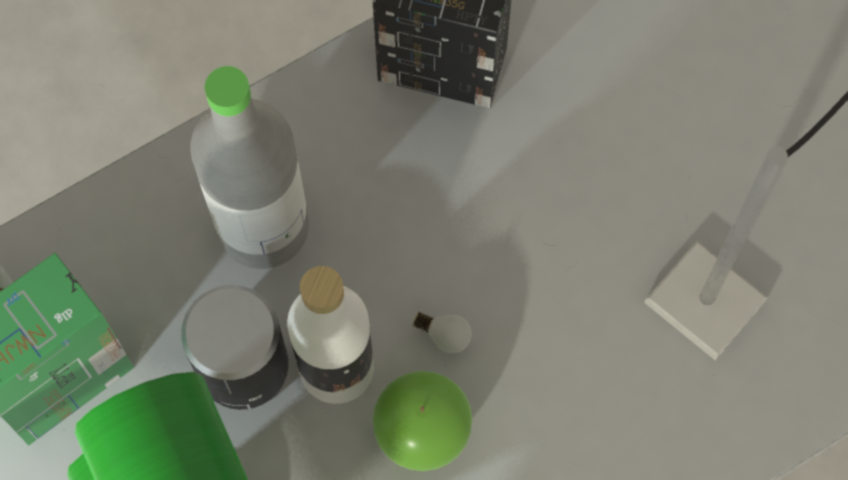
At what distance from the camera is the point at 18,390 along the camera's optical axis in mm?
1429

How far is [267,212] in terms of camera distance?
57.74 inches

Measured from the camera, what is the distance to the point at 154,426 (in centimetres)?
123.8

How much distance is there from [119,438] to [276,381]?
11.83 inches

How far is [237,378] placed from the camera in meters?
1.459

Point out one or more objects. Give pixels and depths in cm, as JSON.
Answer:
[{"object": "bottle", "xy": [331, 337], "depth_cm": 140.6}, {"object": "can", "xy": [236, 346], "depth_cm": 146.2}]

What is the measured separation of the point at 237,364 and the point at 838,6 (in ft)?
1.999

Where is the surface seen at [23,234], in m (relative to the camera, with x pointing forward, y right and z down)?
(1.605, -0.329, -0.005)

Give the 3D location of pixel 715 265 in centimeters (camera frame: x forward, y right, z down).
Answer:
(148.3, 22.1, 1.9)

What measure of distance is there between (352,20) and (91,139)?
13.87 inches

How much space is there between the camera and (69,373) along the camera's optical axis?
147.4cm

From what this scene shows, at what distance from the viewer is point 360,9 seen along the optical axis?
2.424 meters

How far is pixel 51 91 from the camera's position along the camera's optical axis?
2.391m

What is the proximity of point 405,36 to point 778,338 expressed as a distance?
1.269ft

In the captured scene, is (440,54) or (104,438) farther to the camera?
(440,54)

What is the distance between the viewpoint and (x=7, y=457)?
60.97 inches

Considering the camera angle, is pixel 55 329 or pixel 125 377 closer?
pixel 55 329

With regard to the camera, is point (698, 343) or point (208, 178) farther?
point (698, 343)
